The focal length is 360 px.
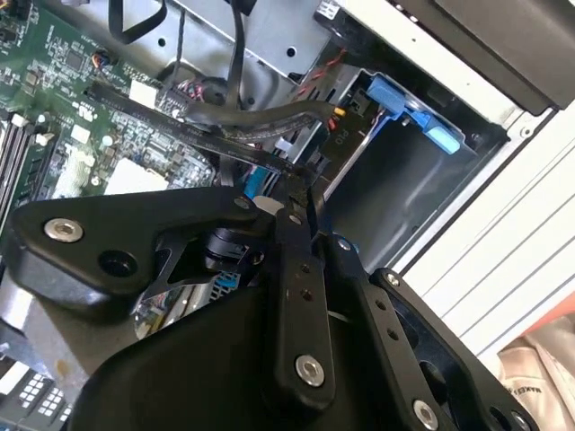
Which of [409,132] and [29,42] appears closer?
[409,132]

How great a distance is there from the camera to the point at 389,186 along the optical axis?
0.229 metres

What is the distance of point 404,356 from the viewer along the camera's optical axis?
77 millimetres

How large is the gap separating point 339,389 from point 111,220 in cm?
6.0

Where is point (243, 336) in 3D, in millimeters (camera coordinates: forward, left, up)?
(74, 9, -25)

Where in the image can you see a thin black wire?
(243, 153)

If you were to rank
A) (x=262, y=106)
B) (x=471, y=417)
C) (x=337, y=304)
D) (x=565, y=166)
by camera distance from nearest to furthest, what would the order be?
(x=471, y=417) < (x=337, y=304) < (x=262, y=106) < (x=565, y=166)

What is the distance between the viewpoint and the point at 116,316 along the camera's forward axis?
67 millimetres

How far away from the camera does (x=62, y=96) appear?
0.282m

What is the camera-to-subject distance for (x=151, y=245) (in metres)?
0.077

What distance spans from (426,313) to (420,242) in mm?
70

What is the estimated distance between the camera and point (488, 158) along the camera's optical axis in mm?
153

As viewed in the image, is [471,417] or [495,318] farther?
[495,318]

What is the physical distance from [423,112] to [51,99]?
28.3cm

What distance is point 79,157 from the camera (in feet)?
0.995

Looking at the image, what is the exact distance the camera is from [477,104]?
14.0 cm

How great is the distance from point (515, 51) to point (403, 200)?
0.309 ft

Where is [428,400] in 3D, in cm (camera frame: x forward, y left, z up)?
(6.9, -2.8, -3.6)
